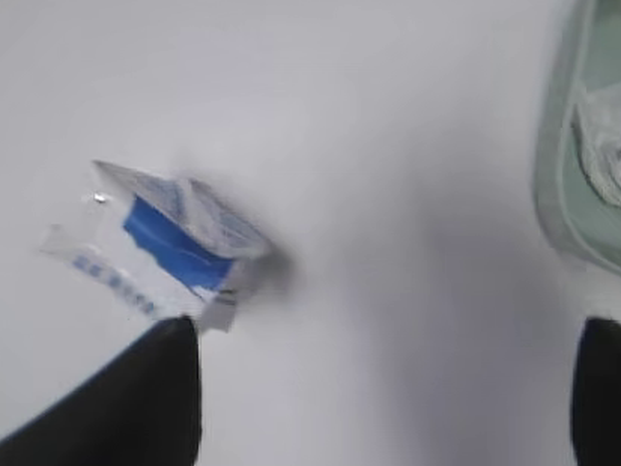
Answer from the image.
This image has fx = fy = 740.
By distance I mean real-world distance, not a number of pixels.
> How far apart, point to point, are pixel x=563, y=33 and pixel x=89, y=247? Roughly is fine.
The distance is about 24cm.
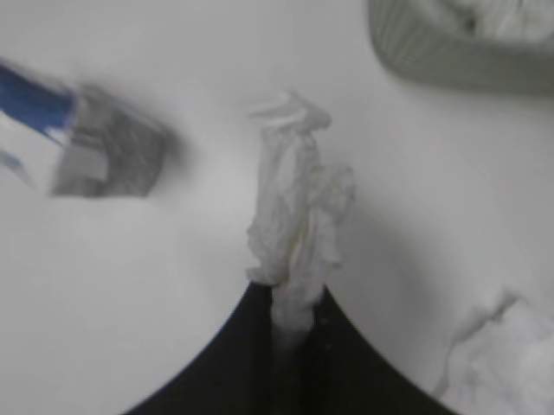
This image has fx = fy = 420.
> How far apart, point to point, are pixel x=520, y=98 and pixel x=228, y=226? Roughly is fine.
The distance is about 19cm.
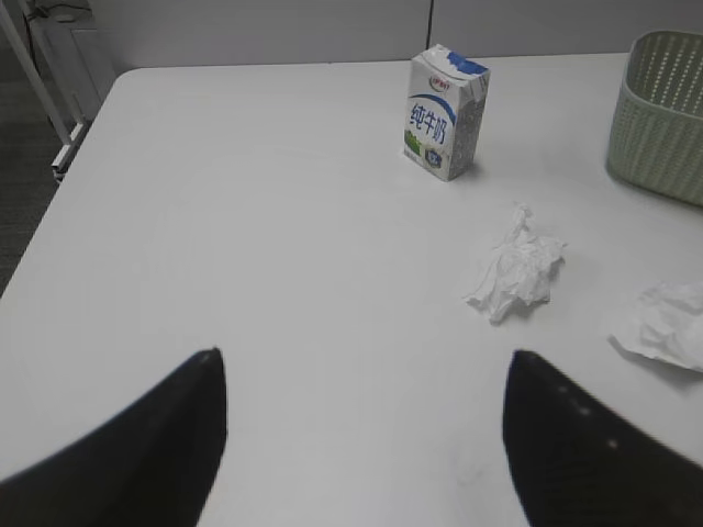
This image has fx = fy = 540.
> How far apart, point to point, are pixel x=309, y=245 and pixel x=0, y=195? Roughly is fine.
The distance is about 143cm.
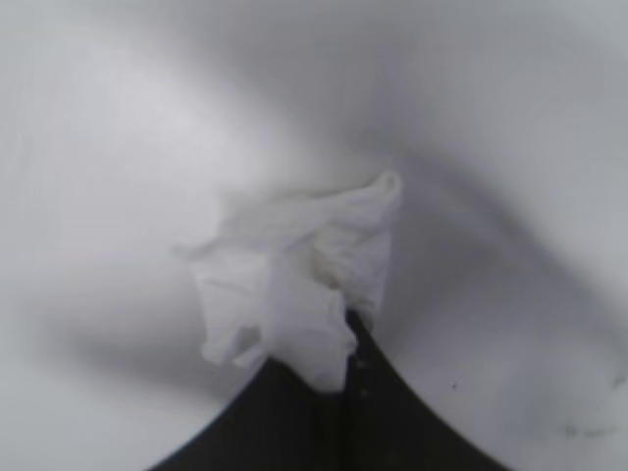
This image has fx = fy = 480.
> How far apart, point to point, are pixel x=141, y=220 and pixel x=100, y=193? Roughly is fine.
The distance is about 1cm.
